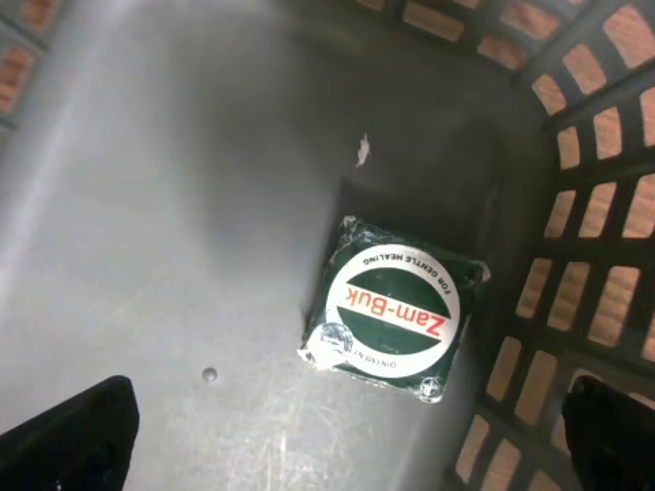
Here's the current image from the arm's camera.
| camera depth of pixel [405, 378] (mm) | 182 |
| estimated 3D distance, pixel [405, 378] to pixel [175, 57] (mm) | 175 |
| camera-to-pixel [175, 57] distance (mm) | 205 |
| pixel [521, 332] depth estimate (mm) | 183 |
| pixel [52, 235] depth estimate (mm) | 205 |
